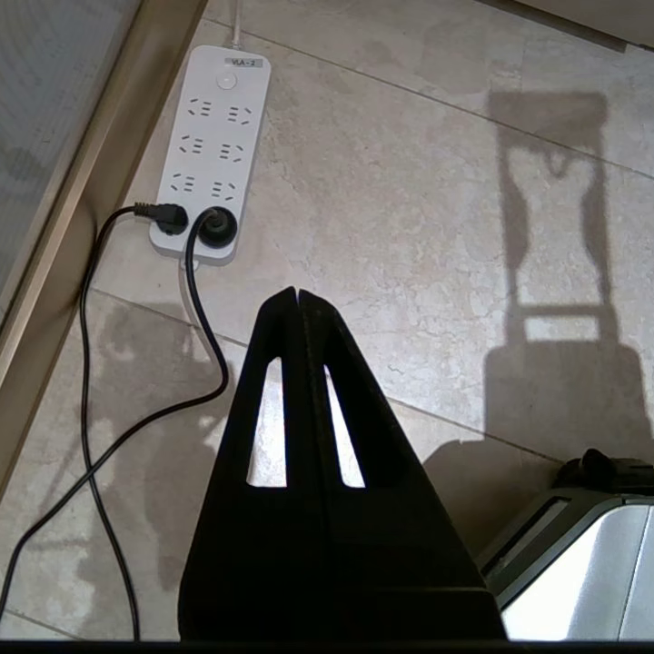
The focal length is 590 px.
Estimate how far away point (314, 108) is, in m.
0.643
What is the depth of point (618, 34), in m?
0.630
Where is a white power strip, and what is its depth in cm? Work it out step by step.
Location: (228, 74)
Endpoints: (169, 145), (251, 164)
Size in the image = √((251 - 169)² + (164 - 145)²) = 84 px
Real size ≈ 8.7 cm
Depth = focal length · real size / size in the image = 590 · 8.7 / 84 = 61.1 cm
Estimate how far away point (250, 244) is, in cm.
62.6
